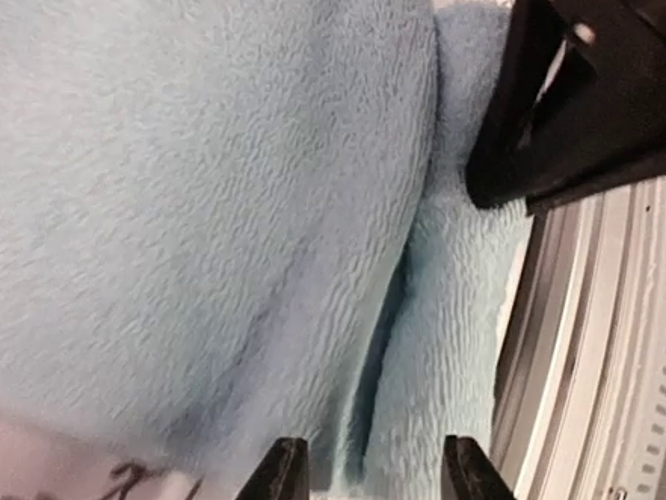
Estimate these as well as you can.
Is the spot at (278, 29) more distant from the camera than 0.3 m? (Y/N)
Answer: N
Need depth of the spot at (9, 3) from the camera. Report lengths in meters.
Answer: about 0.109 m
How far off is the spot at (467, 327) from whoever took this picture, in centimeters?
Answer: about 12.7 cm
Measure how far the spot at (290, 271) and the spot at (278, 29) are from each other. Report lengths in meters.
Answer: about 0.069 m
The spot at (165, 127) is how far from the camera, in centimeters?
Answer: about 12.6 cm
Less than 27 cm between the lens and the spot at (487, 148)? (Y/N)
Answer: Y
